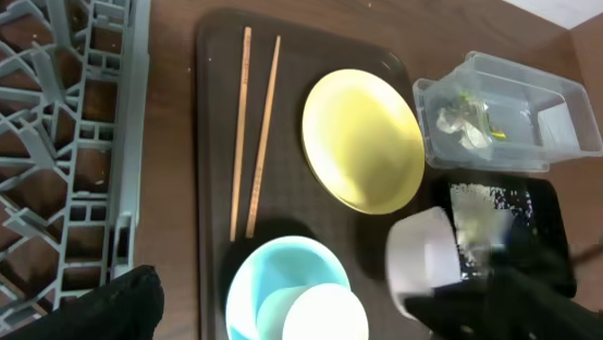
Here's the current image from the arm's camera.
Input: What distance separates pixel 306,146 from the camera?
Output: 39.7 centimetres or so.
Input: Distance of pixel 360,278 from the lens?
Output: That's 39.9 centimetres.
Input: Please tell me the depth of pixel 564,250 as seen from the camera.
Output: Looks like 58.6 centimetres.
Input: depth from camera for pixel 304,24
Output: Roughly 45.9 centimetres from the viewpoint.
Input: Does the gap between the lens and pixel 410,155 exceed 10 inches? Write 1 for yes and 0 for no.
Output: 1
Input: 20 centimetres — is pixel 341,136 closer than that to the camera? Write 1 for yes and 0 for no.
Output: 0
